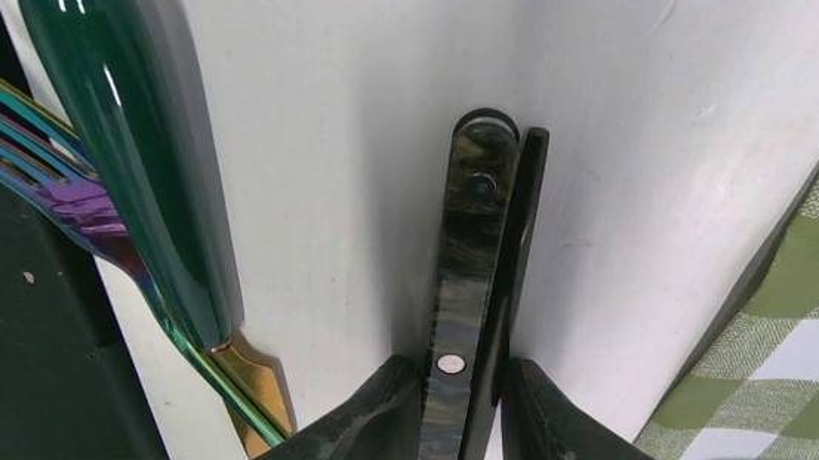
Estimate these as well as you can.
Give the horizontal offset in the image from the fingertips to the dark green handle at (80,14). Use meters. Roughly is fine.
0.05 meters to the left, roughly.
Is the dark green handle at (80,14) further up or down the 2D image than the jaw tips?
The dark green handle at (80,14) is further up in the 2D image.
